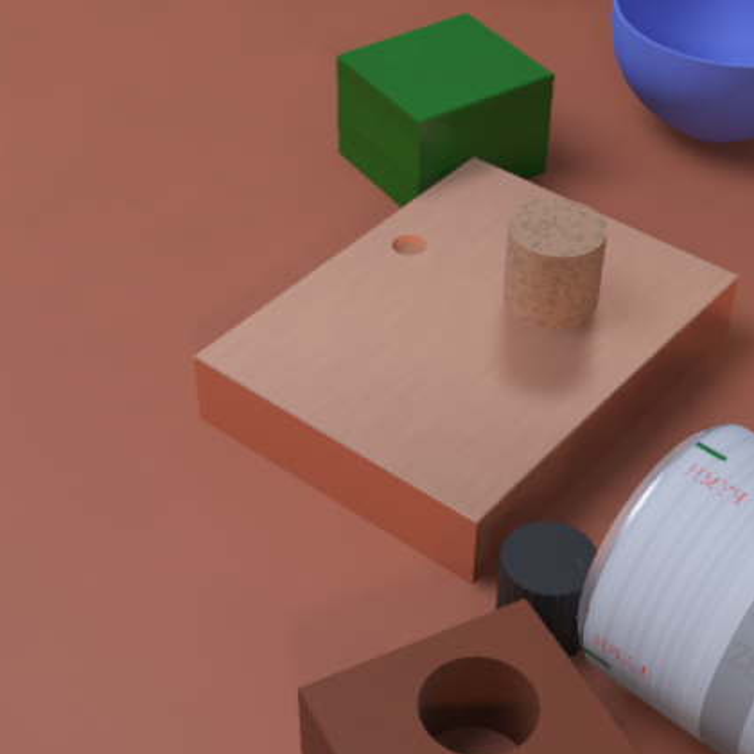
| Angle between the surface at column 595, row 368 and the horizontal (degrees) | 0° |
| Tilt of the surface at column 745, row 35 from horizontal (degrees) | 56° |
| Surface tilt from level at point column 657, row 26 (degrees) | 62° |
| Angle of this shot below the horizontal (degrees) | 42° |
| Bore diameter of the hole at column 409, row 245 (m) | 0.012 m |
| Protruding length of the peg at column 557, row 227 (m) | 0.028 m |
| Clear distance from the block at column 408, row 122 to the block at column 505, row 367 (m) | 0.007 m |
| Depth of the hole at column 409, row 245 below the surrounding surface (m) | 0.004 m |
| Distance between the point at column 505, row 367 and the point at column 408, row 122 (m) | 0.123 m |
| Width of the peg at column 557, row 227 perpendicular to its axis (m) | 0.031 m |
